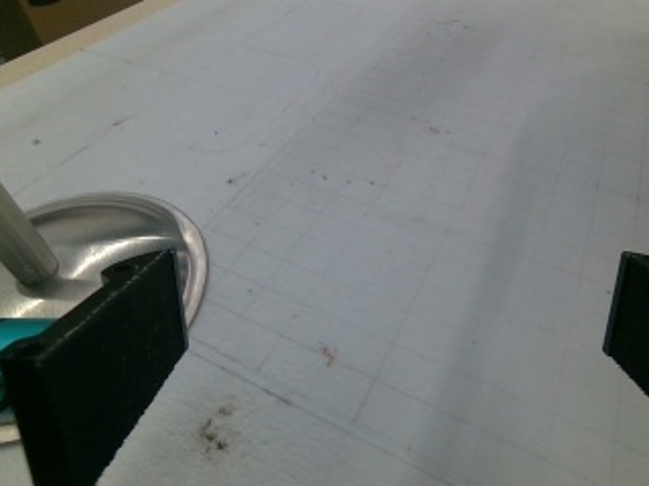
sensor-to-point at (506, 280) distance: 0.220 m
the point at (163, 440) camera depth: 0.178 m
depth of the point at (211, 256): 0.242 m
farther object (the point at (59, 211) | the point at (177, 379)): the point at (59, 211)
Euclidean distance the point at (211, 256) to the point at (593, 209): 0.221 m
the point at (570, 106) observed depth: 0.326 m
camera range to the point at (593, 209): 0.250 m
